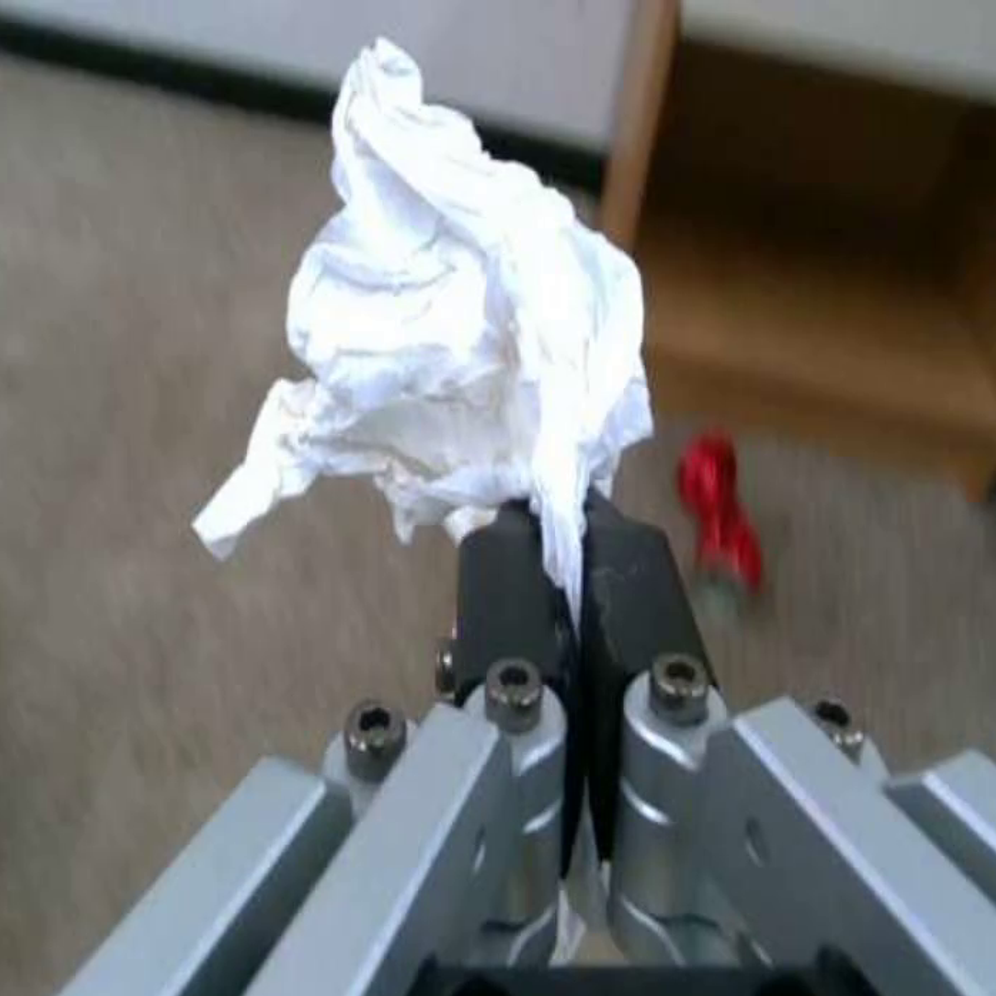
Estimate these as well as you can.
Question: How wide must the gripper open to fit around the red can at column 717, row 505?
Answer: 4.6 centimeters

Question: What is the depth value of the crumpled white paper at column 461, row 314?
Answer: 12.3 centimeters

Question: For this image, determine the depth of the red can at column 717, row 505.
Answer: 58.5 centimeters

